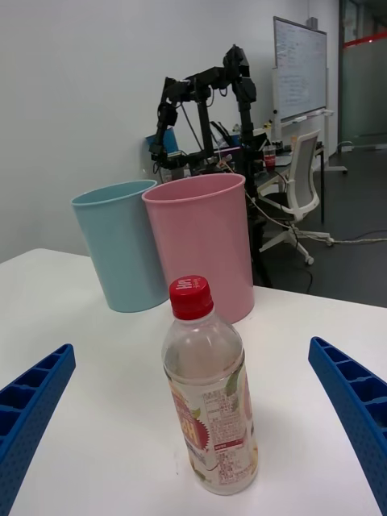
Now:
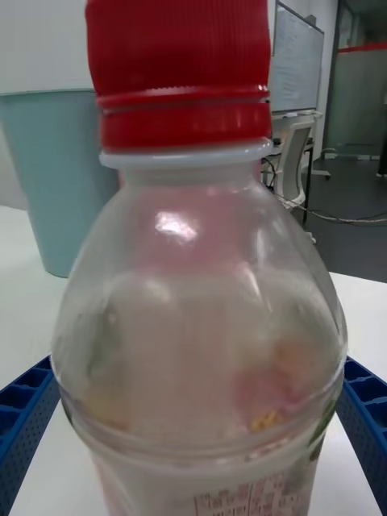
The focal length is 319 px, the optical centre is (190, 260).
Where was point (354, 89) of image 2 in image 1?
[365, 80]
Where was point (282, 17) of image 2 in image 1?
[281, 30]
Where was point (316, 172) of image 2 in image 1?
[332, 169]
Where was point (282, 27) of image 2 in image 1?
[282, 39]
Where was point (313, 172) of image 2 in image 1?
[329, 169]
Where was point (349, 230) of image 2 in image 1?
[367, 226]
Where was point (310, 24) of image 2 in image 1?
[310, 29]
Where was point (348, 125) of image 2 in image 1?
[362, 116]
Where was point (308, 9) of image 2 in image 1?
[308, 12]
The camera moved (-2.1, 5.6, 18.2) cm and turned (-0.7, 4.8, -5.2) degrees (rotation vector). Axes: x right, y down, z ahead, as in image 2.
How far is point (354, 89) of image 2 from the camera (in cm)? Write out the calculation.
In image 1: (365, 80)
Lens distortion: small
Corrected for the turn = (365, 80) rotated by (0.7, -4.8, 5.2) degrees = (348, 98)
Shift in y = 98 - 89 = 9 px, too small to triangulate
Depth ~ 556.9 cm
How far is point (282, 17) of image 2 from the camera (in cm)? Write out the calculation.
In image 1: (281, 30)
Lens distortion: too large to triangulate
Depth ~ 285.2 cm
